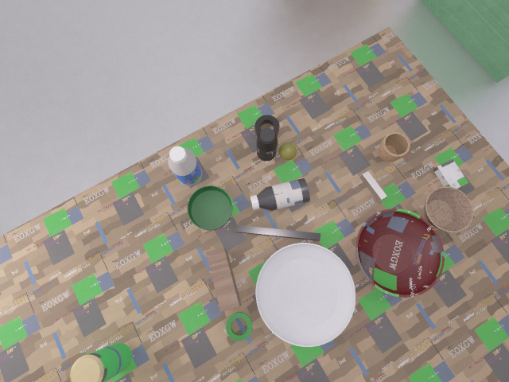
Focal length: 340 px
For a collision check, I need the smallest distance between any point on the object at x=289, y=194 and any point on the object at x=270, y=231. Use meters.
Around 0.034 m

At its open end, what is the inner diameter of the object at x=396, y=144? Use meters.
Around 0.048 m

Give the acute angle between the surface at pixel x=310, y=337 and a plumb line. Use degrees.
Around 58°

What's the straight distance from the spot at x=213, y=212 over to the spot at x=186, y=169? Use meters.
Around 0.118 m

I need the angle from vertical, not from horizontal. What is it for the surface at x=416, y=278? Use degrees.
Around 53°

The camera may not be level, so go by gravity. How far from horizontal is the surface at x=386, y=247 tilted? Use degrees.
Around 0°

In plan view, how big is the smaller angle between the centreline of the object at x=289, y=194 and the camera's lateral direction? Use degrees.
Around 14°

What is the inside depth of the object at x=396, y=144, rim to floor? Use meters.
Around 0.047 m

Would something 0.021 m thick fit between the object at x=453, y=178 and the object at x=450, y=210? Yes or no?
No

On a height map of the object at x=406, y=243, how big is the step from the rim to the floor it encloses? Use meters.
Around 0.041 m

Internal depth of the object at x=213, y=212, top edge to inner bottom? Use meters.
Around 0.022 m

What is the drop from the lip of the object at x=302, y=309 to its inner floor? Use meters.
Around 0.021 m

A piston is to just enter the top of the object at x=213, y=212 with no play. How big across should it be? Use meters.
Around 0.092 m

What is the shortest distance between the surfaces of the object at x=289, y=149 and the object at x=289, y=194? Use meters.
Around 0.051 m

